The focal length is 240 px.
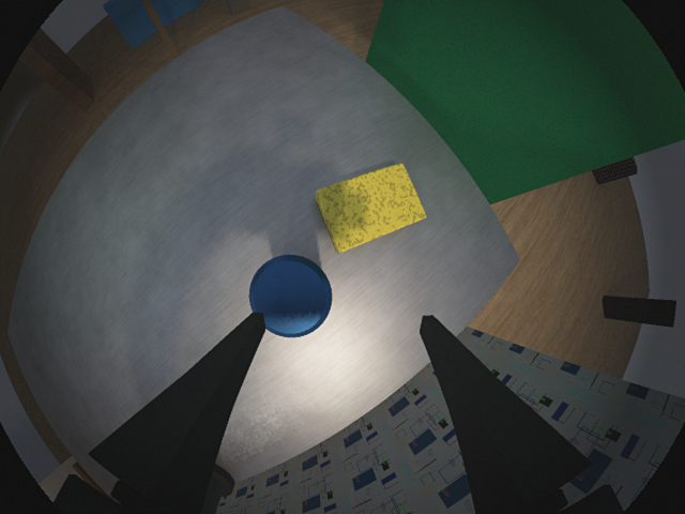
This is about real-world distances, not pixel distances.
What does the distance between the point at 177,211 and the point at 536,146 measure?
759mm

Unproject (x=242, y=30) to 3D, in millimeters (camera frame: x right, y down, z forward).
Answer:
(-190, -429, 271)

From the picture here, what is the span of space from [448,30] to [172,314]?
818 mm

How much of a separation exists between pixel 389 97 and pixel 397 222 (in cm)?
20.5

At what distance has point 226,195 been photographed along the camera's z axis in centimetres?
26.4

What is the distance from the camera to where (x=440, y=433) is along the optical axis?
1.388 ft

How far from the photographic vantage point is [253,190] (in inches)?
10.56

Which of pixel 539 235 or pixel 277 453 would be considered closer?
pixel 277 453

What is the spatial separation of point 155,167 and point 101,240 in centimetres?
15.2

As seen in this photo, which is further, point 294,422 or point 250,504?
point 250,504

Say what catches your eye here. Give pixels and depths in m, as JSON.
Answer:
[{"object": "sponge", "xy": [368, 206], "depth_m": 0.253}, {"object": "can", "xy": [291, 296], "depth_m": 0.139}]

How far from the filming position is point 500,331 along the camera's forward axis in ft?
3.391

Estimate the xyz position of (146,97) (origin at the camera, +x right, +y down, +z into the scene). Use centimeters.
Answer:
(-34.8, -28.2, 24.6)

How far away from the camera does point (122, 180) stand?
0.241 m

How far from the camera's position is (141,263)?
244mm

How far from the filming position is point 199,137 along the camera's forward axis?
0.853 feet

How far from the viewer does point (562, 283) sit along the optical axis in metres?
1.124

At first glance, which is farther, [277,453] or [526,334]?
[526,334]
